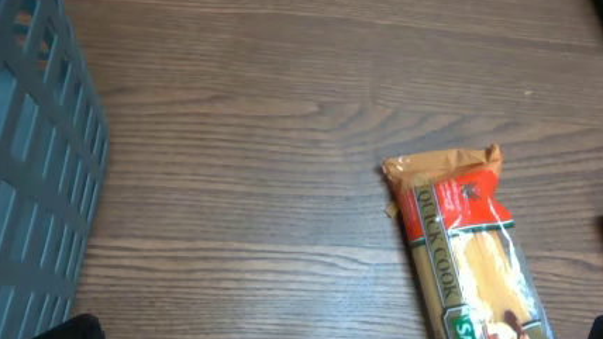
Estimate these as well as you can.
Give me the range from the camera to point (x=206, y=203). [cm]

Looks like 35.8 cm.

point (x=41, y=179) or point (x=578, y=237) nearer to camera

The closer one is point (x=41, y=179).

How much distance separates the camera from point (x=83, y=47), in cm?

About 39.3 cm from the camera.

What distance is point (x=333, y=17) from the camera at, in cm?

Maybe 42.6 cm.

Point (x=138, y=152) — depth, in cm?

36.7 cm.

